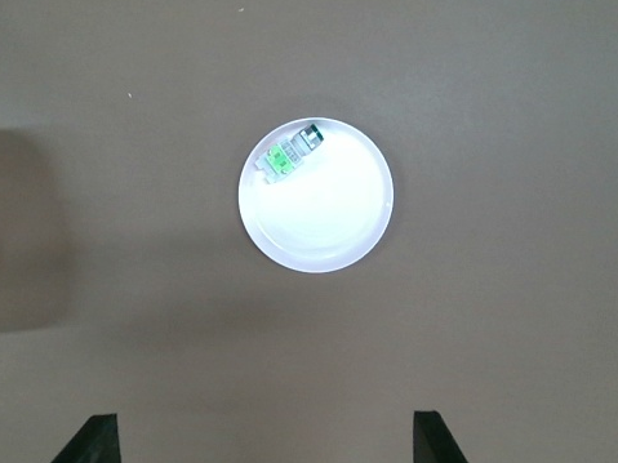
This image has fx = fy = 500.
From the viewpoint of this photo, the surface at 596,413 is 25.3 inches away.
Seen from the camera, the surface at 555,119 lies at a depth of 23.4 inches.
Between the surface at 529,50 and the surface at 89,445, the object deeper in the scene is the surface at 529,50.
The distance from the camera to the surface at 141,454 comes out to 26.2 inches.
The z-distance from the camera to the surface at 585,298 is 24.5 inches.
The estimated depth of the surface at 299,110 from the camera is 23.6 inches.
